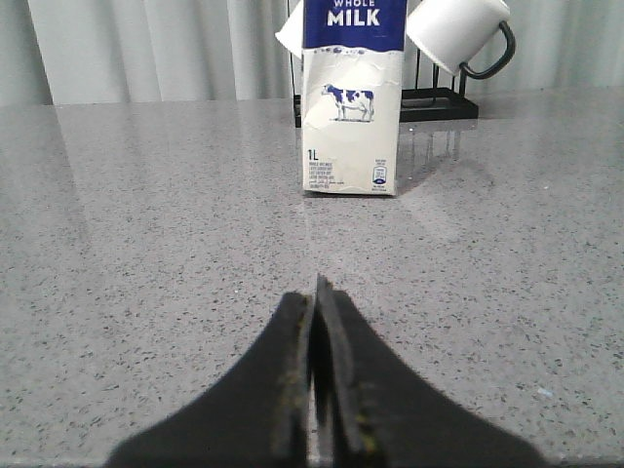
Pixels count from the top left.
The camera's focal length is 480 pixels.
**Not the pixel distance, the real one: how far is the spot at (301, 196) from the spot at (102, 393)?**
Around 221 millimetres.

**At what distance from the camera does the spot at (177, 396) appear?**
201 millimetres, roughly.

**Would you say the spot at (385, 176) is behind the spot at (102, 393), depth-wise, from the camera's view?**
Yes.

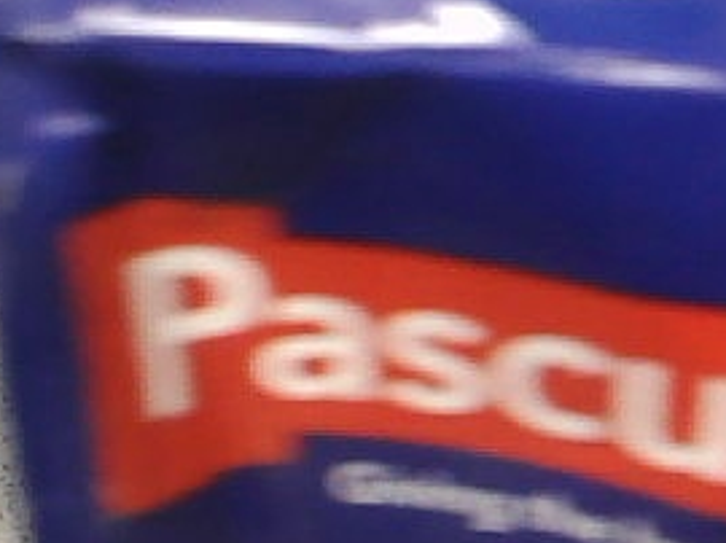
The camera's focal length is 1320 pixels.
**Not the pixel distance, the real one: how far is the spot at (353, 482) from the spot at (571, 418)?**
Around 13 millimetres.

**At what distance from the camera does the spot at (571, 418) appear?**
71 millimetres, roughly.

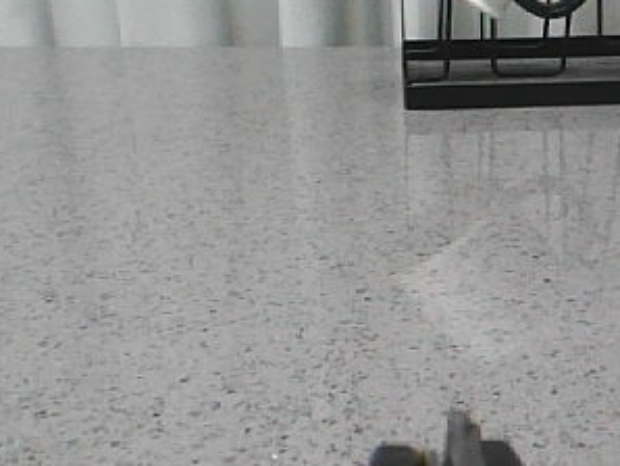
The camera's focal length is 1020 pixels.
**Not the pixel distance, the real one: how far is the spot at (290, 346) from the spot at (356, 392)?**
Around 38 millimetres.

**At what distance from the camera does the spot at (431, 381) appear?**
303 millimetres, roughly.

